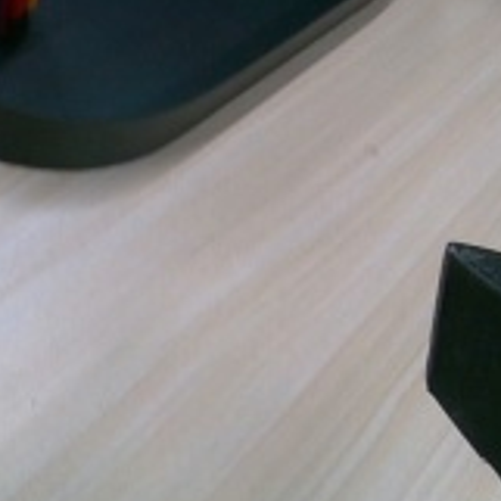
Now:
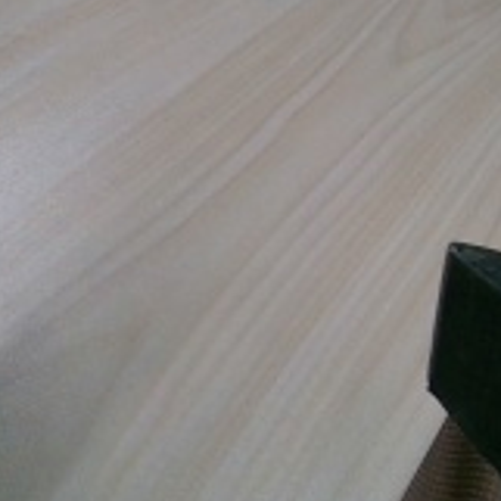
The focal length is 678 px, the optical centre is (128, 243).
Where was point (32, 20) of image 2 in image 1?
[183, 325]
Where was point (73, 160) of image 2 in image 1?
[219, 468]
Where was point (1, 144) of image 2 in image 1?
[162, 458]
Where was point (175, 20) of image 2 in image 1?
[299, 309]
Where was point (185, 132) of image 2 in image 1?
[308, 428]
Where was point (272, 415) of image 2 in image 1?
out of view
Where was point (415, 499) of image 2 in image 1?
out of view
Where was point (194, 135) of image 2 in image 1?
[316, 431]
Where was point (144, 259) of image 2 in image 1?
out of view
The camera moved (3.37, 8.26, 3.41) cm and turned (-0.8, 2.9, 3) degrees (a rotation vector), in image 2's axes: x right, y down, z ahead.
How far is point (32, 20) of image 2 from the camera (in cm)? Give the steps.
Same point in image 1: (183, 325)
Lens distortion: small
With the camera's turn undone = (183, 325) rotated by (0.8, -2.9, -3) degrees = (152, 313)
Parallax in y = 313 - 20 = 293 px
Pixels from centre = 313 - 243 = 70 px
Depth = (focal length * move down - pixels from centre * move ahead) / parallax = (678 * 8.26 - 70 * 3.41) / 293 = (5600.28 - 238.7) / 293 = 5361.58 / 293 = 18.3 cm
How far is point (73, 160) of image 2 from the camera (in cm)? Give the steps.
Same point in image 1: (219, 468)
Lens distortion: small
With the camera's turn undone = (219, 468) rotated by (0.8, -2.9, -3) degrees = (195, 452)
Parallax in y = 452 - 160 = 292 px
Pixels from centre = 452 - 243 = 209 px
Depth = (focal length * move down - pixels from centre * move ahead) / parallax = (678 * 8.26 - 209 * 3.41) / 292 = (5600.28 - 712.69) / 292 = 4887.59 / 292 = 16.7 cm
